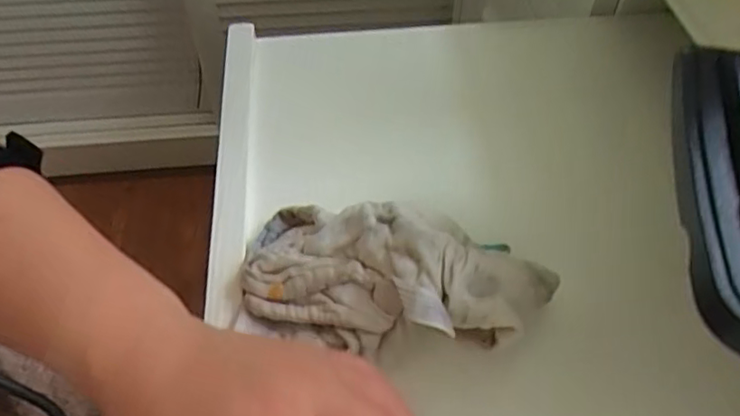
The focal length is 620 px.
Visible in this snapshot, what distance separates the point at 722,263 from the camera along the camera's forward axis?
207mm

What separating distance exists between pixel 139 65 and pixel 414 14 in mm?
776

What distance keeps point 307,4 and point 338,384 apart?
93.0 cm

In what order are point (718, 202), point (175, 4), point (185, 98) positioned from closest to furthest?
point (718, 202), point (175, 4), point (185, 98)

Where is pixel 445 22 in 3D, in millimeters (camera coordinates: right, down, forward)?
(62, -152, 510)

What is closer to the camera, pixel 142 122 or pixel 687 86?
pixel 687 86

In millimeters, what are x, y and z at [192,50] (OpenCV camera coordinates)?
(-309, -274, 1085)

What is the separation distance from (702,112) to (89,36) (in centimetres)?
105.6

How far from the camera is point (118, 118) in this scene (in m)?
1.22

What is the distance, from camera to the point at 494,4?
855mm

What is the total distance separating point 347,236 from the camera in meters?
0.32

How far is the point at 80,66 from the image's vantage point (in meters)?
1.13

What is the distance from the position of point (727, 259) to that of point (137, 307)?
22.8 centimetres

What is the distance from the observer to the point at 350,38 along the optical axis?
19.23 inches

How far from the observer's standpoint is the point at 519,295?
0.950 feet

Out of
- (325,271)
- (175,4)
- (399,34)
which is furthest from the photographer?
(175,4)

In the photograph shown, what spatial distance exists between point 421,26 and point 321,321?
290 millimetres

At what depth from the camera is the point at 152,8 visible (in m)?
1.01

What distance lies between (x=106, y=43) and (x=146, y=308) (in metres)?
0.95

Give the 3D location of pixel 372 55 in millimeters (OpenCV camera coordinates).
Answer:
(2, -121, 495)

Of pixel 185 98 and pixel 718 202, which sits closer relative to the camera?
pixel 718 202

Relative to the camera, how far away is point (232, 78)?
0.52 m

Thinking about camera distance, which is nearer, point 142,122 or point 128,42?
point 128,42
